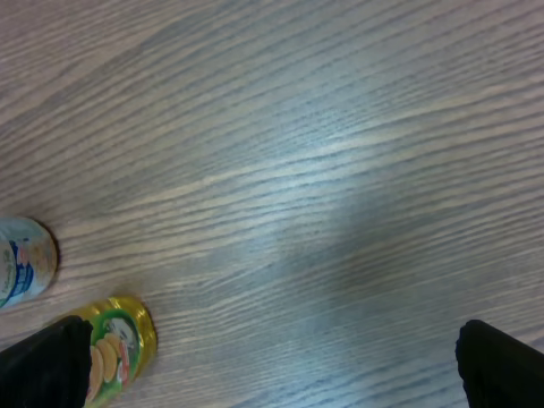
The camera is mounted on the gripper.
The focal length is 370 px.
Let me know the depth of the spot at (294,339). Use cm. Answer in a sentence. The distance from the camera to the spot at (294,339) comes out to 26.5cm.
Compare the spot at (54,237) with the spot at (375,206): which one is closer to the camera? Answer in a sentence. Measured from the camera, the closer of the spot at (54,237) and the spot at (375,206) is the spot at (375,206).
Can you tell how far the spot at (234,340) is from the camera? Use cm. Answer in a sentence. The spot at (234,340) has a depth from the camera of 27.2cm.
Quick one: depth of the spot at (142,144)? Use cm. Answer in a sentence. Seen from the camera, the spot at (142,144) lies at a depth of 28.1cm.
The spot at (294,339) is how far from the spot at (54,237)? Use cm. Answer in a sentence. The distance from the spot at (54,237) to the spot at (294,339) is 20.3cm.
